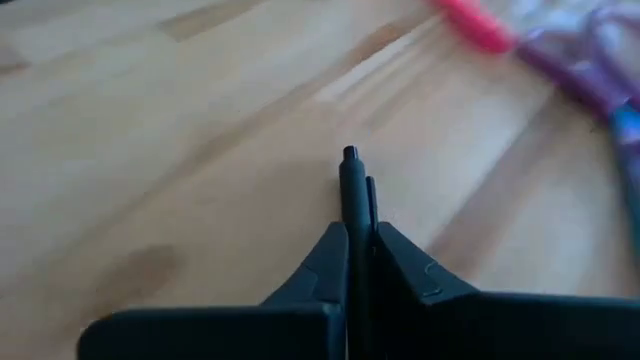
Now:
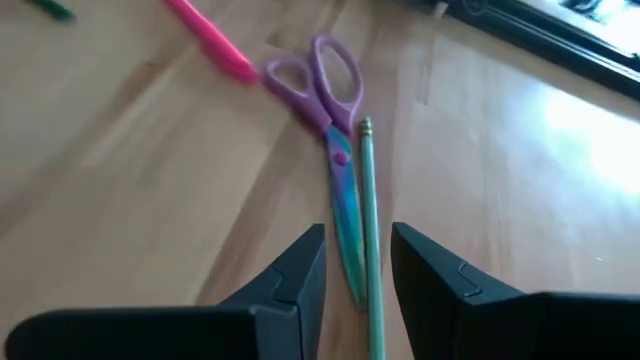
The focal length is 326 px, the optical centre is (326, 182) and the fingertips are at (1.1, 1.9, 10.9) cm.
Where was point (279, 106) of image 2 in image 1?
[539, 78]
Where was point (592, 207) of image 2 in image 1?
out of view
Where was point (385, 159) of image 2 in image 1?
out of view
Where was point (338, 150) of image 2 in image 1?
[638, 137]
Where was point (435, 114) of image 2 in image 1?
out of view
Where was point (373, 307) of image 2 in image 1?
out of view
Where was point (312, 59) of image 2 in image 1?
[592, 30]
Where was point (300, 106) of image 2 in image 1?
[570, 81]
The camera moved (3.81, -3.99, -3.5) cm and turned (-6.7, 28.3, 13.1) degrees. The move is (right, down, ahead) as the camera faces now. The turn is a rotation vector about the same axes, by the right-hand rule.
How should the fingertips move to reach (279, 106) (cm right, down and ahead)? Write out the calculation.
Match in image 1: (539, 78)
Lens distortion: small
With the camera's turn undone = (539, 78) rotated by (6.7, -28.3, -13.1) degrees = (331, 29)
Shift in y = 29 − 106 = -77 px
Pixels from centre = 29 − 182 = -153 px
Depth = (focal length × move down − pixels from centre × move ahead) / shift = (326 × (-3.99) − (-153) × (-3.5)) / (-77) = (-1300.74 − 535.5) / (-77) = -1836.24 / (-77) = 23.8 cm
Right of the camera = (x − centre x) × depth / focal length = (279 − 326) × 23.8 / 326 = -3.4 cm
Down from the camera = (y − centre y) × depth / focal length = (106 − 182) × 23.8 / 326 = -5.5 cm
Offset = (right, down, depth) − fingertips = (-3.4, -5.5, 23.8) − (1.1, 1.9, 10.9) = (-4.5, -7.4, 12.9) cm
Is that point where the fingertips would close? no
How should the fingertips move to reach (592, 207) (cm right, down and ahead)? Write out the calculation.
Match in image 1: out of view, so can't triangulate
Estimated depth ≈ 27.1 cm
Right of the camera ≈ 22.4 cm
Down from the camera ≈ 2.1 cm
Offset = (right, down, depth) − fingertips = (22.4, 2.1, 27.1) − (1.1, 1.9, 10.9) = (21.3, 0.2, 16.2) cm
Is that point where the fingertips would close? no
